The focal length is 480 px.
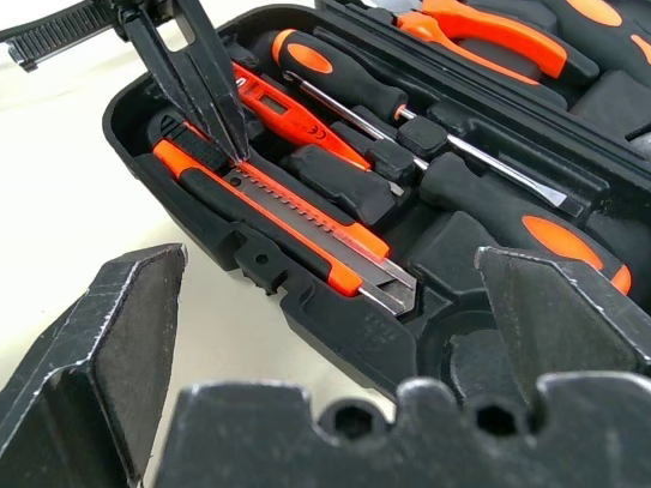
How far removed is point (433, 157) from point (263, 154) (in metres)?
0.081

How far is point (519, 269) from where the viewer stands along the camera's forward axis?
0.088m

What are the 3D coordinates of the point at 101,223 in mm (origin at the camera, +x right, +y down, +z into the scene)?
(-106, -10, 217)

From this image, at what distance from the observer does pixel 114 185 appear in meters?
0.230

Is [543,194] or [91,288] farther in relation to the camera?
[543,194]

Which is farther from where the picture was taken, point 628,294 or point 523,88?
point 523,88

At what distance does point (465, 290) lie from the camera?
18.1cm

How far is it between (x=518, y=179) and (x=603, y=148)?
39 millimetres

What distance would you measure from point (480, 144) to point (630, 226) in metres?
0.072

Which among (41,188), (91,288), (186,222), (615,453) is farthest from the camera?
(41,188)

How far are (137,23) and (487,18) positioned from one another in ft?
0.606

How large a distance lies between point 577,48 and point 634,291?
0.146 meters

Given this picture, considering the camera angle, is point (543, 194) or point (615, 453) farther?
point (543, 194)

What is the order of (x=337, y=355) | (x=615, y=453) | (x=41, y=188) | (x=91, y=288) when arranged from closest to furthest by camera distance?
(x=615, y=453), (x=91, y=288), (x=337, y=355), (x=41, y=188)

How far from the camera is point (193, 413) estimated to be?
0.166ft

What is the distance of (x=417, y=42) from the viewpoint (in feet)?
0.818

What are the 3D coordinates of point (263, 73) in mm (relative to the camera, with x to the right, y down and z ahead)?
(-34, -93, 257)

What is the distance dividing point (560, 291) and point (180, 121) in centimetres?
20.4

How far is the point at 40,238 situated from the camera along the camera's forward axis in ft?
0.700

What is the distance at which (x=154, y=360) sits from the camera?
78mm

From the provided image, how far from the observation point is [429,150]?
21.9 centimetres

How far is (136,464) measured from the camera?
6.7cm

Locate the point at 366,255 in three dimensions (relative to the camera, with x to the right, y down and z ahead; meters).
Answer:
(0.016, 0.005, 0.190)
